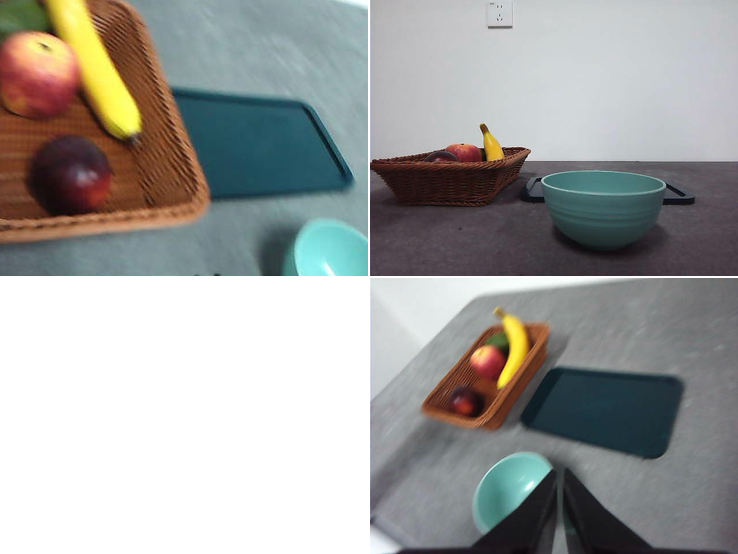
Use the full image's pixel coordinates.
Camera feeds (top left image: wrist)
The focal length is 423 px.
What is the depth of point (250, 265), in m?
0.424
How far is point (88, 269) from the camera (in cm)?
34.8
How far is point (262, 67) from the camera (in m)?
0.656
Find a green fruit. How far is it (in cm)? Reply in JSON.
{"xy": [6, 19], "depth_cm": 38.1}
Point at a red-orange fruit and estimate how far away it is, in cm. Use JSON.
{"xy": [36, 74], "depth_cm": 35.0}
